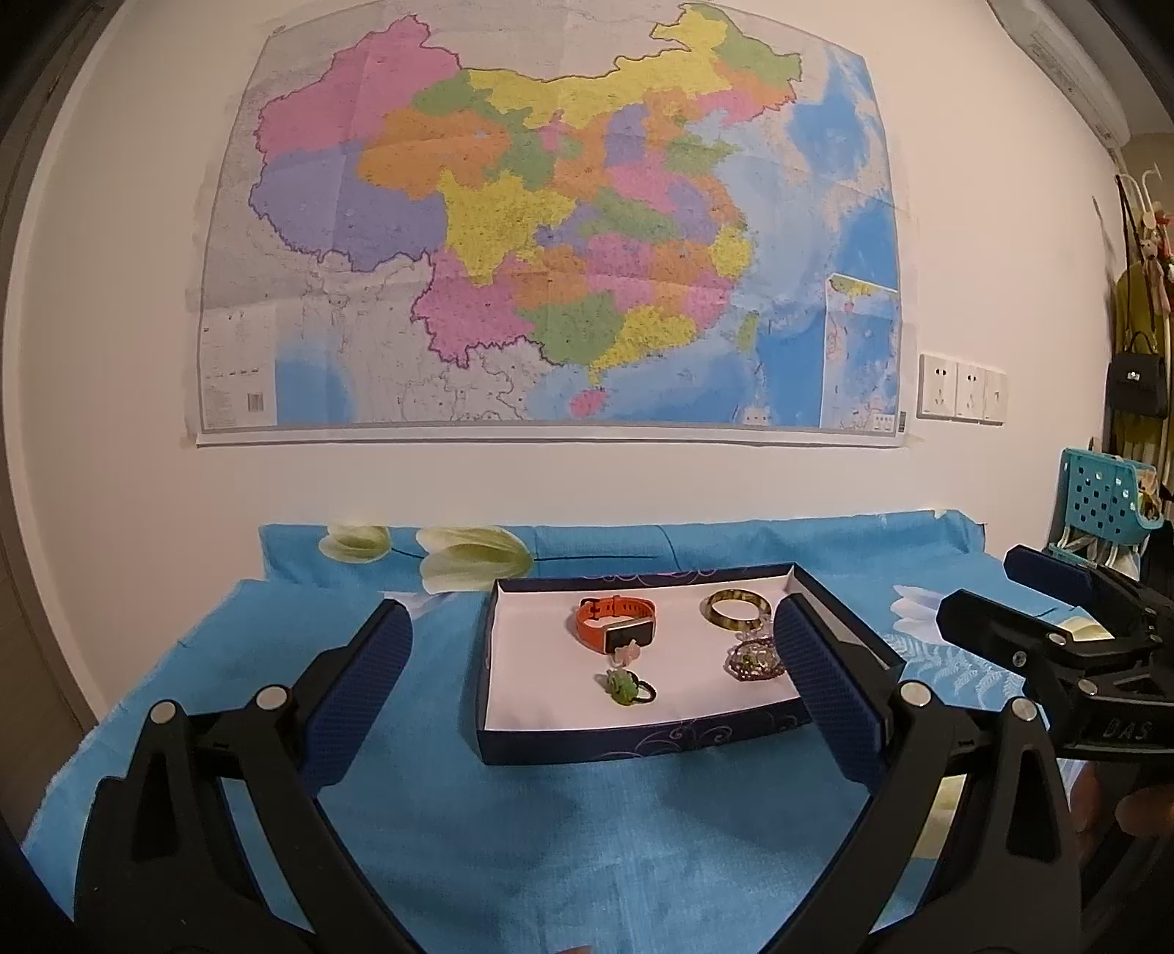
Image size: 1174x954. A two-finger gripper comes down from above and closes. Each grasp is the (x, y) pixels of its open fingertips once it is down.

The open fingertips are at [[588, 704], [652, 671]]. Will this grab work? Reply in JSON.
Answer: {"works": true}

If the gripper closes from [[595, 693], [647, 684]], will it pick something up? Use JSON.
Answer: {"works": true}

